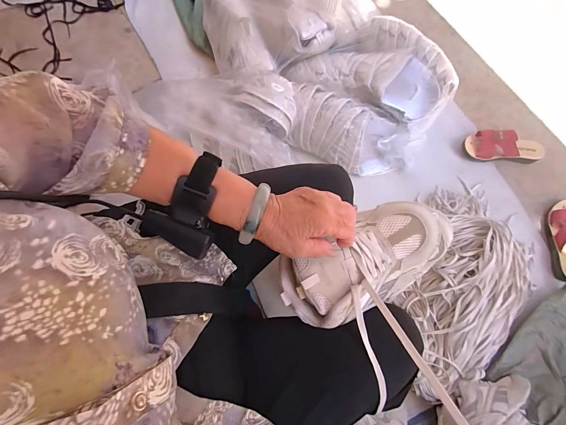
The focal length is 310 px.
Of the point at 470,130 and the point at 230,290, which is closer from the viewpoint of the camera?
the point at 230,290

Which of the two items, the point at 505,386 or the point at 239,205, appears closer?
the point at 239,205

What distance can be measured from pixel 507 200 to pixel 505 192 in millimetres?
27

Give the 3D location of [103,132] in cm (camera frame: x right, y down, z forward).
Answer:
(-14.2, -6.3, 24.5)

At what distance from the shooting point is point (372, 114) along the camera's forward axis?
0.81 meters

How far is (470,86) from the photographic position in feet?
3.42

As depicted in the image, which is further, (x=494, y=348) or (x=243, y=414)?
(x=494, y=348)

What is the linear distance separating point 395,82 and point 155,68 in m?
0.77

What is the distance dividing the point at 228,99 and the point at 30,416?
2.348ft

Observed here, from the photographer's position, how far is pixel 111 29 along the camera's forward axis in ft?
3.49

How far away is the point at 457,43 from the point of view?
42.93 inches

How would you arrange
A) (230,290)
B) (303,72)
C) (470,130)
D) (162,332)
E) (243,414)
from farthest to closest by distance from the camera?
(470,130) > (303,72) > (230,290) > (243,414) > (162,332)

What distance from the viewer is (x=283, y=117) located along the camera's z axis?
0.74m

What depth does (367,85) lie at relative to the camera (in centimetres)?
79.9

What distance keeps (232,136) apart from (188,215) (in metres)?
0.47

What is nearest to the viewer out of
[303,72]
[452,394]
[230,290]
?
[230,290]

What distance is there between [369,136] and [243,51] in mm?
414

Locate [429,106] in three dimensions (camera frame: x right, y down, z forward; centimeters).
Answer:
(38.3, -27.6, 80.8)

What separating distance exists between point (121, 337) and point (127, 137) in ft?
0.52

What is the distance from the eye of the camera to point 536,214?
895 millimetres

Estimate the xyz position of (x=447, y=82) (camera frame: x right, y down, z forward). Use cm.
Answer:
(42.8, -33.7, 80.2)

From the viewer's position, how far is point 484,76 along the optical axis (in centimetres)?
105.3

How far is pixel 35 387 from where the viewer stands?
142 millimetres
